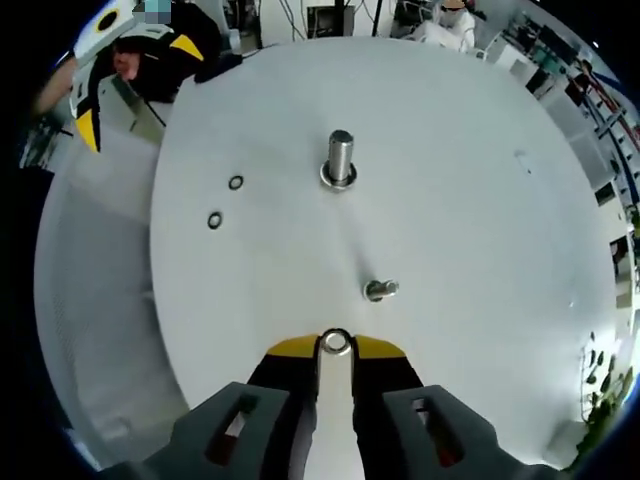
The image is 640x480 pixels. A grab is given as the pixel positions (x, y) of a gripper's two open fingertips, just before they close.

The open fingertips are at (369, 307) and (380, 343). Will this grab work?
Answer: No

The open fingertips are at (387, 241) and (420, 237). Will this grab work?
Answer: No

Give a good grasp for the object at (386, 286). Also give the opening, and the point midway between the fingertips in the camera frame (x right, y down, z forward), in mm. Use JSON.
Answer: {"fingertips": [[359, 302], [401, 279]], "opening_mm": 37, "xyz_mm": [40, 34, 153]}

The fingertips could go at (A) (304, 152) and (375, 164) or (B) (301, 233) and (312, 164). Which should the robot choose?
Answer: A

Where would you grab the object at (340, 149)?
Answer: [[315, 160], [362, 164]]

